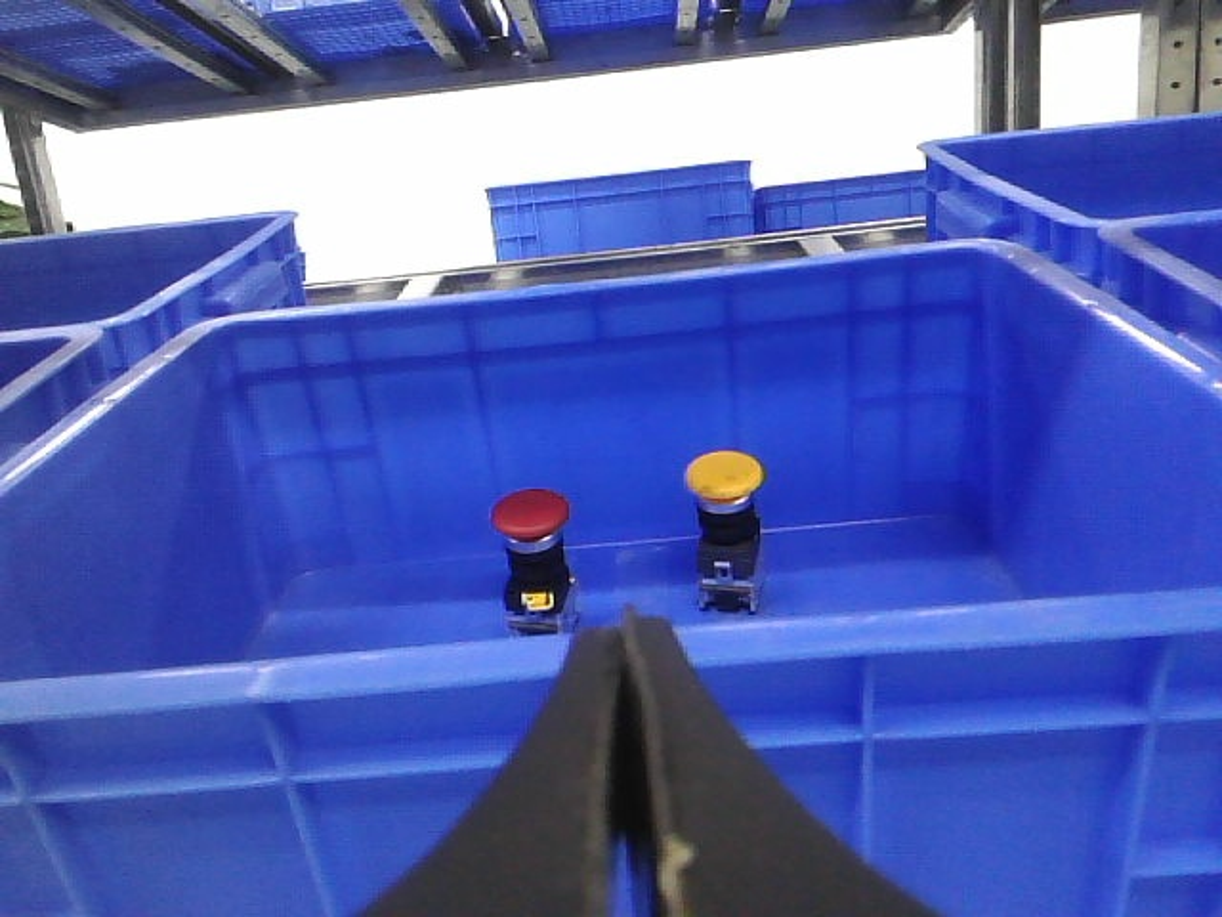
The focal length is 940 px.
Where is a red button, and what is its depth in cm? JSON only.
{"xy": [531, 518], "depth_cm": 45.8}
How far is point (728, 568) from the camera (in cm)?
47.9
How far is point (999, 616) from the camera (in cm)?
21.1
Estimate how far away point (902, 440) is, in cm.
52.8
